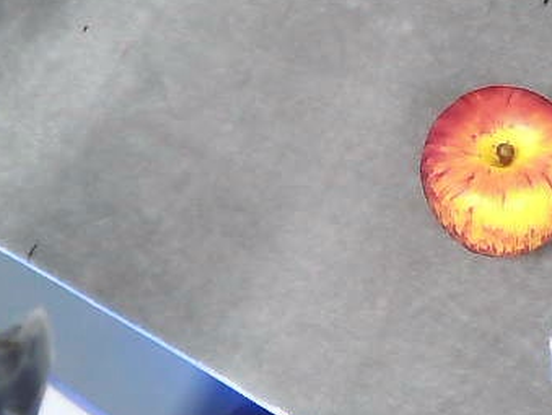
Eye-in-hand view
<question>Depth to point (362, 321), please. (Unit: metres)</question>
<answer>Approx. 0.364 m.</answer>
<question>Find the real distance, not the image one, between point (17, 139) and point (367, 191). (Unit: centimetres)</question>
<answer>Approx. 24.7 cm.</answer>
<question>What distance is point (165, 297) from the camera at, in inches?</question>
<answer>Approx. 16.2 in.</answer>
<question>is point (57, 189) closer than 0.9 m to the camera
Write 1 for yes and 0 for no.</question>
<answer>1</answer>
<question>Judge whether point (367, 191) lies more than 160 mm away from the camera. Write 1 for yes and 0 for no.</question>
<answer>1</answer>
